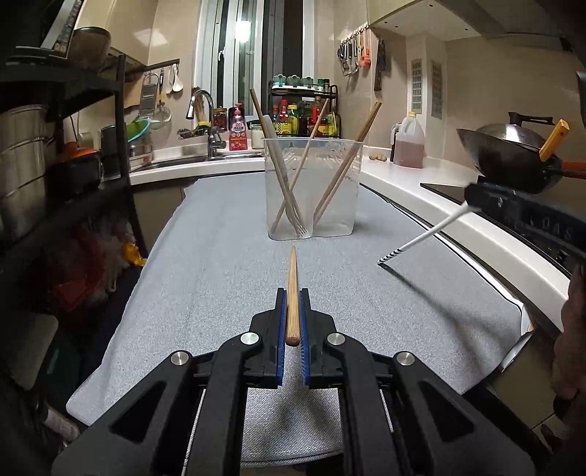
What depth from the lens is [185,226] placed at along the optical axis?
0.39 meters

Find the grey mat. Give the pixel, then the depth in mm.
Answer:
(220, 256), 305 mm

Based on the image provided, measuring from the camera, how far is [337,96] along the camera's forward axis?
115.2 cm

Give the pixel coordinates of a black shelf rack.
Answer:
(124,116)

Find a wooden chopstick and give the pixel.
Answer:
(292, 286)

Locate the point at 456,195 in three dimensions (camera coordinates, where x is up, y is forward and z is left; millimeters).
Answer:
(103, 435, -397)

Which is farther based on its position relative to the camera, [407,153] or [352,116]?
[352,116]

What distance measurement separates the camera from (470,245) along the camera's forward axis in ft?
0.94

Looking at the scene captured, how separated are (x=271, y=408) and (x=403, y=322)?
15.0 centimetres

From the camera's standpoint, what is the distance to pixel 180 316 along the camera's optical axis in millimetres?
199

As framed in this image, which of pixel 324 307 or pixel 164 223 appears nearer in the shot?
pixel 324 307

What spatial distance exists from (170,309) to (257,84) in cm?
145.0

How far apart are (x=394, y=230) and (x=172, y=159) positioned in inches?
48.77

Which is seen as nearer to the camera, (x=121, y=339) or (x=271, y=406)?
(x=271, y=406)

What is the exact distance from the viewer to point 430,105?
2.501 feet

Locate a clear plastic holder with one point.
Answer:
(311, 190)

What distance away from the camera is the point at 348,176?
33.3cm

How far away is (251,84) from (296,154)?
4.195 ft

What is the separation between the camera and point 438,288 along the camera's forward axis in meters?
0.24

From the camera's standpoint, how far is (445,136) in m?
0.83

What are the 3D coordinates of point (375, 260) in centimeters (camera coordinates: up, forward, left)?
(-3.1, 30.1, -11.5)
